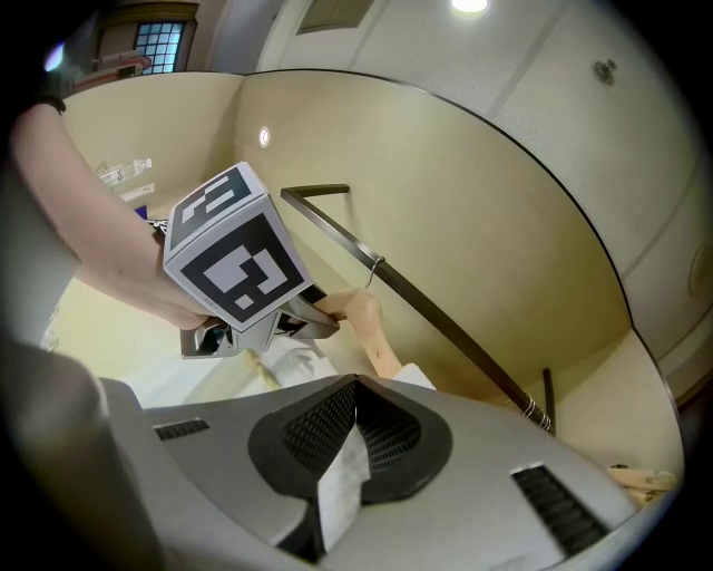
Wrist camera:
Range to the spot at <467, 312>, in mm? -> It's 397 mm away.
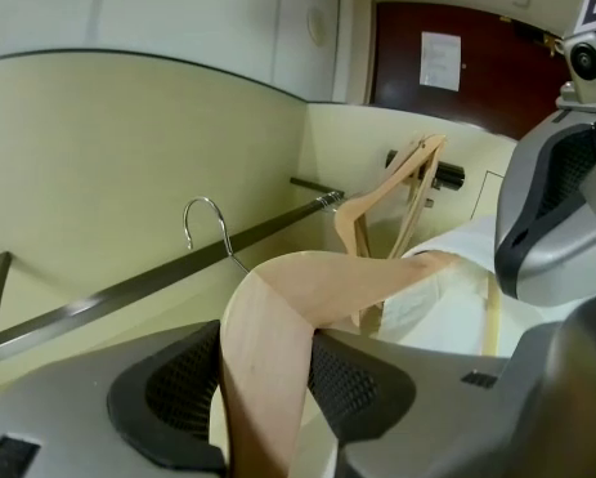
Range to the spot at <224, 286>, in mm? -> It's 539 mm away.
